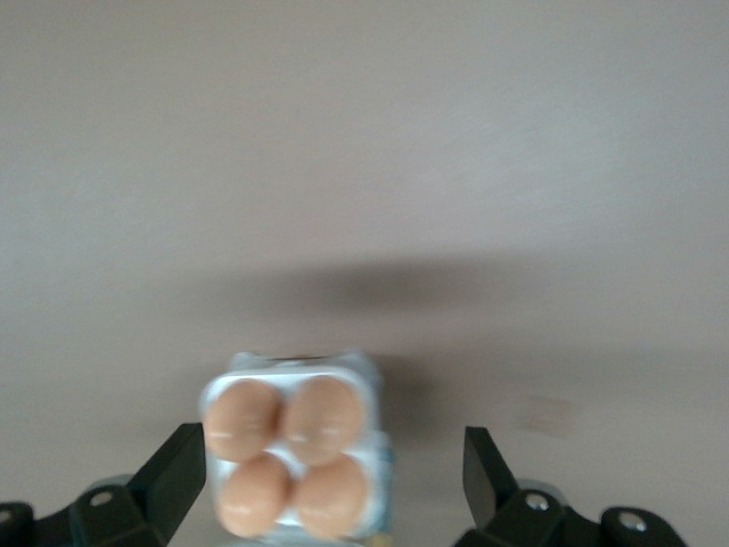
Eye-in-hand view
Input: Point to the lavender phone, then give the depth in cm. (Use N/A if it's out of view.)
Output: N/A
